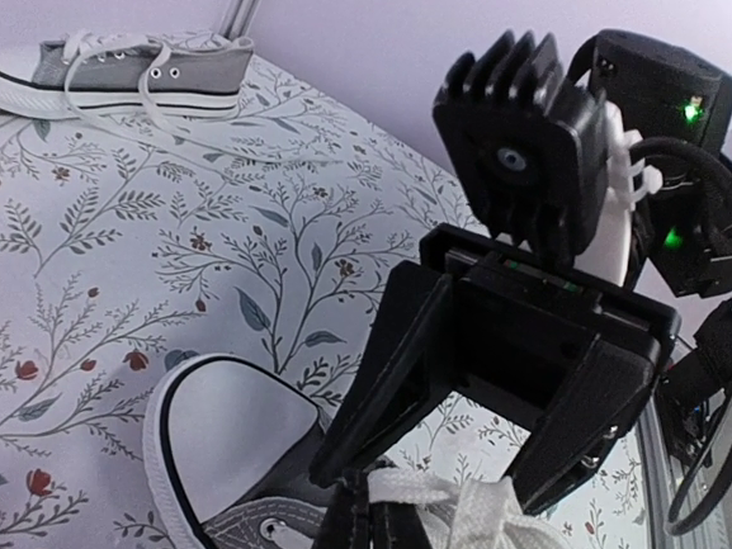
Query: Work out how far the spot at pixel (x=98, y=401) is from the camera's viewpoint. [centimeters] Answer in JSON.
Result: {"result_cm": 16.4}
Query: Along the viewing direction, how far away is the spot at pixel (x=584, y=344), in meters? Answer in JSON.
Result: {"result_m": 0.114}
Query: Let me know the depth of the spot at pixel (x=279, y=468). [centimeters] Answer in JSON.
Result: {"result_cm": 14.3}
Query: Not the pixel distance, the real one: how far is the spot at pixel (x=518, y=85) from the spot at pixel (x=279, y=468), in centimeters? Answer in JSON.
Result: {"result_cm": 14.0}
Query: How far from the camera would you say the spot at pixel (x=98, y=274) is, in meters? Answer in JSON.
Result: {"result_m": 0.207}
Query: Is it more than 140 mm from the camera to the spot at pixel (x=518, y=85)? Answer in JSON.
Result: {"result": false}
